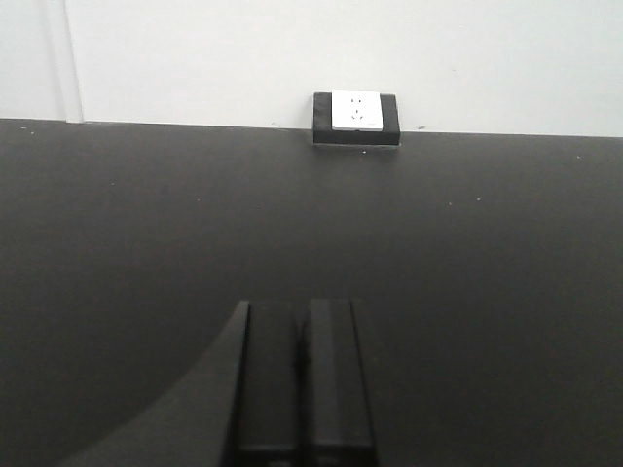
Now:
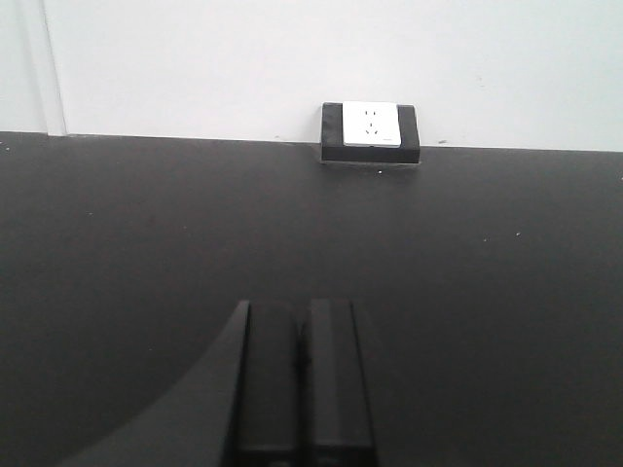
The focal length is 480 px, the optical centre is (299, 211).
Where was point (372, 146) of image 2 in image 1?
[357, 130]
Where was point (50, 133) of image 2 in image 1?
[68, 121]
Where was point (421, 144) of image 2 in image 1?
[402, 129]
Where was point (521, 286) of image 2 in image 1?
[475, 238]
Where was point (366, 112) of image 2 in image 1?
[352, 100]
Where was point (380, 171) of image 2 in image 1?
[364, 152]
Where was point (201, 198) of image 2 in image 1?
[206, 174]
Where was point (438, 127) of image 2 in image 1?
[417, 114]
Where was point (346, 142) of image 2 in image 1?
[334, 127]
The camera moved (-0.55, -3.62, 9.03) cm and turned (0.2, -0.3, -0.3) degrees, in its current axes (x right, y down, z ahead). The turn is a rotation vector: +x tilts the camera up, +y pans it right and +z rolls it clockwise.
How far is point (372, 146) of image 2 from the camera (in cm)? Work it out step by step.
Same point in image 1: (357, 130)
Lens distortion: small
With the camera's turn undone = (357, 130) rotated by (-0.2, 0.3, 0.3) degrees = (360, 132)
Parallax in y = 132 - 146 = -14 px
Pixels from centre = 132 - 211 = -79 px
Depth = (focal length * move down - pixels from centre * move ahead) / parallax = (480 * (-3.62) - (-79) * 9.03) / (-14) = (-1737.6 - (-713.37)) / (-14) = -1024.23 / (-14) = 73.2 cm
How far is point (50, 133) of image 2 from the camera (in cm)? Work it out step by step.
Same point in image 1: (68, 121)
Lens distortion: small
With the camera's turn undone = (68, 121) rotated by (-0.2, 0.3, 0.3) degrees = (72, 122)
Parallax in x = 72 - 50 = 22 px
Pixels from centre = 72 - 299 = -227 px
Depth = (focal length * move right - pixels from centre * move ahead) / parallax = (480 * (-0.55) - (-227) * 9.03) / 22 = (-264 - (-2049.81)) / 22 = 1785.81 / 22 = 81.2 cm
